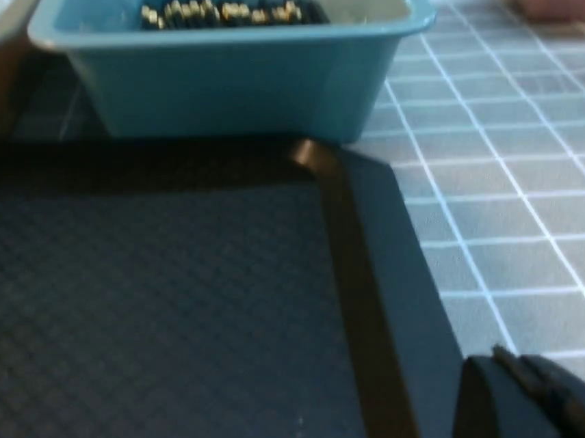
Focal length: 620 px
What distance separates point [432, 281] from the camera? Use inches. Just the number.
11
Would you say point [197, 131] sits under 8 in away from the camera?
nope
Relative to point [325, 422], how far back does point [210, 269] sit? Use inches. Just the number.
3
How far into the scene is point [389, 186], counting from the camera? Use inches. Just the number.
13
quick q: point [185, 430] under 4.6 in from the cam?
nope
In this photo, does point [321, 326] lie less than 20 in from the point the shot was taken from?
yep
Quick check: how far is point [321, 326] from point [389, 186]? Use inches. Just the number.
3
